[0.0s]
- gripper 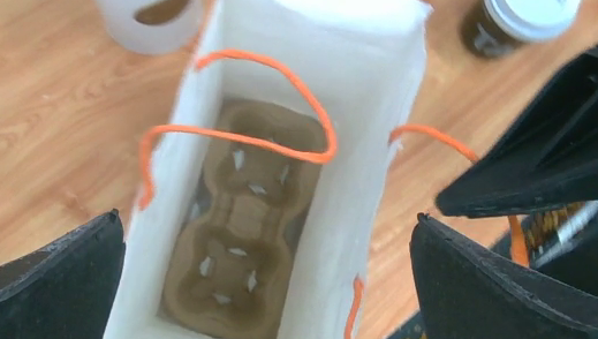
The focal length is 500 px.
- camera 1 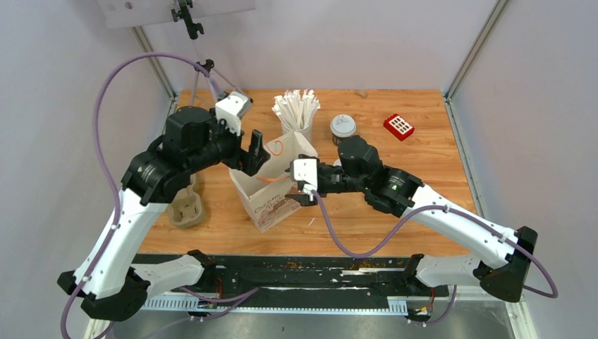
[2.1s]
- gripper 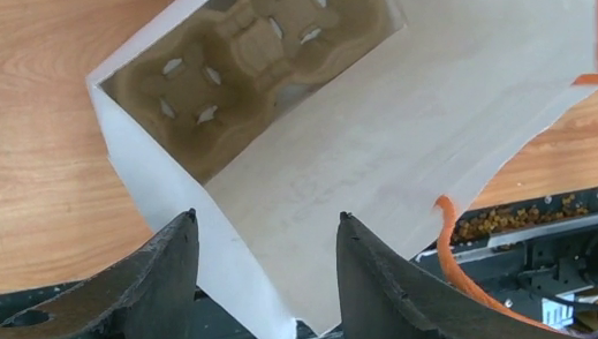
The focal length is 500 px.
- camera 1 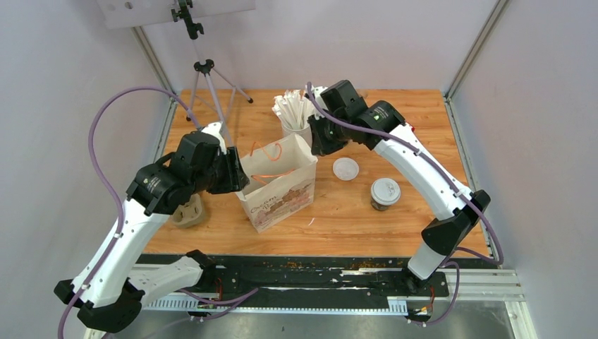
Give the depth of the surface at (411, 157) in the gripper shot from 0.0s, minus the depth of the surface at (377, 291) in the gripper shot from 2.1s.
438 mm.
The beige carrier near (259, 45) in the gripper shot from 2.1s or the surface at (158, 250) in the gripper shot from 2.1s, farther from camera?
The beige carrier near (259, 45) in the gripper shot from 2.1s.
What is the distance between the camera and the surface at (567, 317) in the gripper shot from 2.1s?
601 mm.
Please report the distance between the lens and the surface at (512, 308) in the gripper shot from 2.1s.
560 mm.
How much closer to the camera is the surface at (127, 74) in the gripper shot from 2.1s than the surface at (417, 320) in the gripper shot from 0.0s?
152 mm.
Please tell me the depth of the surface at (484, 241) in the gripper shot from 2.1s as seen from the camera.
538 mm.
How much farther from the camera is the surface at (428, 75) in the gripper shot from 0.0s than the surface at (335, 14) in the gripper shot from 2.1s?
153 mm.
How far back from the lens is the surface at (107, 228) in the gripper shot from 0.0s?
127 mm.
